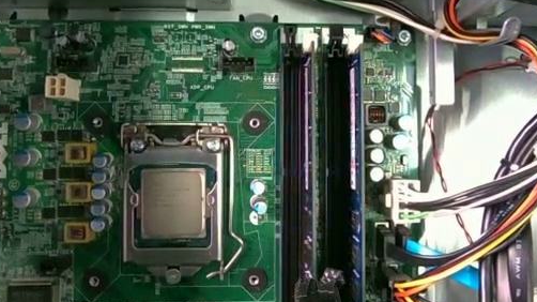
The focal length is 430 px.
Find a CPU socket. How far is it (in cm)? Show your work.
Position in the image: (179, 179)
Endpoints: (176, 124), (179, 281)
Size in the image = √((179 - 176)² + (281 - 124)²) = 157 px
Physical size ≈ 7.4 cm
Depth = focal length × physical size / size in the image = 430 × 7.4 / 157 = 20.3 cm
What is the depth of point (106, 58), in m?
0.20
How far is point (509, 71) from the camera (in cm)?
23.1
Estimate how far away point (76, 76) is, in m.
0.20
